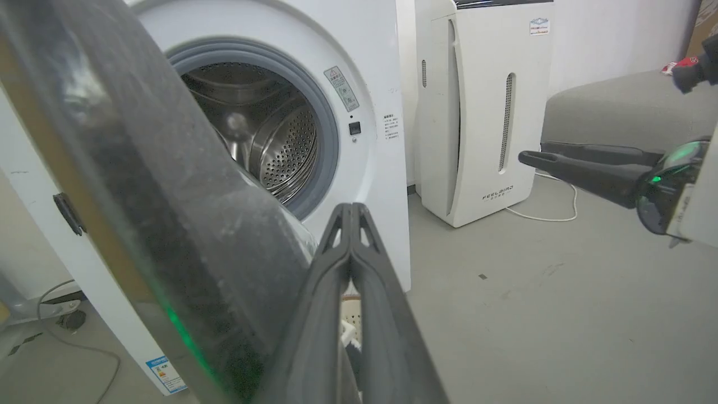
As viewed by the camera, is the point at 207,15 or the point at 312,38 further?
the point at 312,38

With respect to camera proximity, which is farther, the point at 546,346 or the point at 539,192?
the point at 539,192

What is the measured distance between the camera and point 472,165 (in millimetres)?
871

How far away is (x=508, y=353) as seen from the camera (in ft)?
1.898

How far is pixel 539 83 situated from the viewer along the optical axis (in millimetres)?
838

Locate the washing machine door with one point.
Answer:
[140,197]

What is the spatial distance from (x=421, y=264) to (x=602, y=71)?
1382 millimetres

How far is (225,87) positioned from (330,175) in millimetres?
430

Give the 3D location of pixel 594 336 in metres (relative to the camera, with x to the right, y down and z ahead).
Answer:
(0.531, 0.313, 0.579)

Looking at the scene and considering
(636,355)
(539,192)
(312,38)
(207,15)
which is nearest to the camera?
(207,15)

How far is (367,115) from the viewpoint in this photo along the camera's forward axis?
0.513 meters

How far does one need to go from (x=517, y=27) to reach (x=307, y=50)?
641mm

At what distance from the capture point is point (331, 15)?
0.417m

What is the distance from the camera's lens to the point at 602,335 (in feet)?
1.894

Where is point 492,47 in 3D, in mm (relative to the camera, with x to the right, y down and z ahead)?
(370, -403, 724)

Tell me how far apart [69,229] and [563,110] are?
5.316ft

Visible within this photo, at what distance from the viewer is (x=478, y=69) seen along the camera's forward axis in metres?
0.736

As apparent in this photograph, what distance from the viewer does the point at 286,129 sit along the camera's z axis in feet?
2.791
